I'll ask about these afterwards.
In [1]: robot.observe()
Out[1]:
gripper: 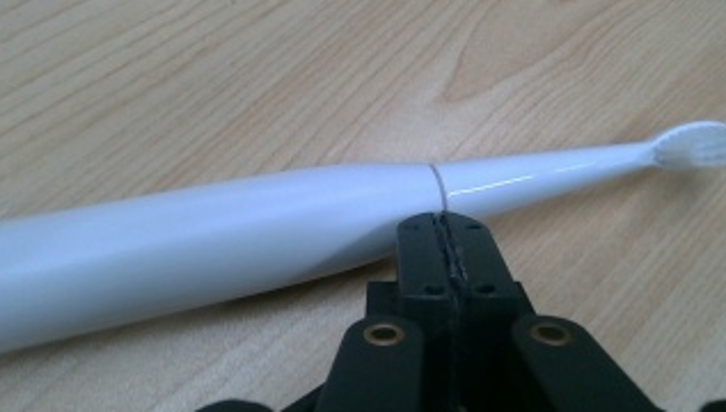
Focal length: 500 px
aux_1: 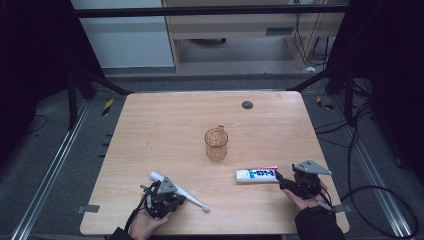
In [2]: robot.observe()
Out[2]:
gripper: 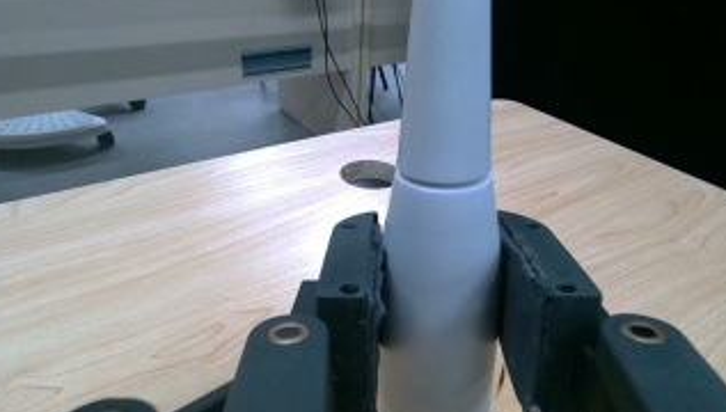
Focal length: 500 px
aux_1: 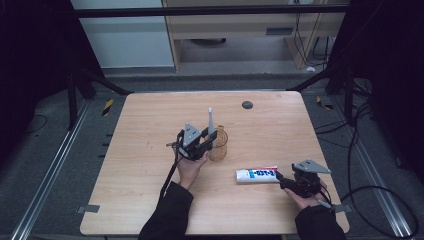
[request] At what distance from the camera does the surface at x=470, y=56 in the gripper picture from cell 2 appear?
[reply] 84 mm or so.
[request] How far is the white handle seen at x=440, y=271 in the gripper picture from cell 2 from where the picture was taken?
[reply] I'd say 90 mm.
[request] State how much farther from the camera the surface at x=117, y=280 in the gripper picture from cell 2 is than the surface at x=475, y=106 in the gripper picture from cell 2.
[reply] Looks like 197 mm.
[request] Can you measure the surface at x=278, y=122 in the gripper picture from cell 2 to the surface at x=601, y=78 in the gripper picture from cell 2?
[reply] 1153 mm or so.
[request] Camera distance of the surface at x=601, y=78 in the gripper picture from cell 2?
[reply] Roughly 1144 mm from the viewpoint.
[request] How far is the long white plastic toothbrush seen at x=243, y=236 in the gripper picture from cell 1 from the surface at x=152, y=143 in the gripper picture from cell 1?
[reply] 46 mm
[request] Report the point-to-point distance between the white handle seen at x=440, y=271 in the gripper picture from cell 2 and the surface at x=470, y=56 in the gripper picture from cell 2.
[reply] Around 38 mm.
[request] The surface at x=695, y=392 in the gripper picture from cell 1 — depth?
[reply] Maybe 111 mm.
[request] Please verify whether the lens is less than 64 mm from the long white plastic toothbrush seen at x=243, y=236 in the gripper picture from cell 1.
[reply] No
